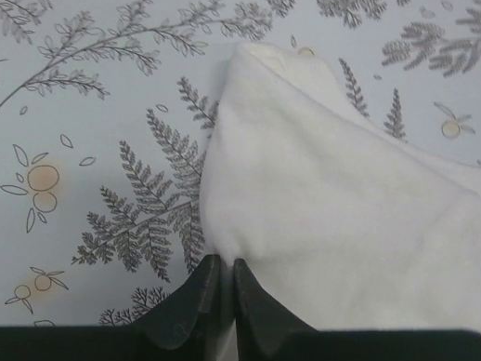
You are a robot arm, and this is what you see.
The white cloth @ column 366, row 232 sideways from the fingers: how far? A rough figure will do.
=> 2 inches to the right.
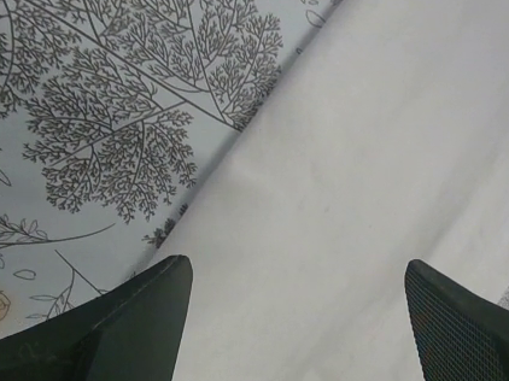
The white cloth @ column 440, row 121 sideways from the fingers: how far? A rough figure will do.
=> 3 inches to the right.
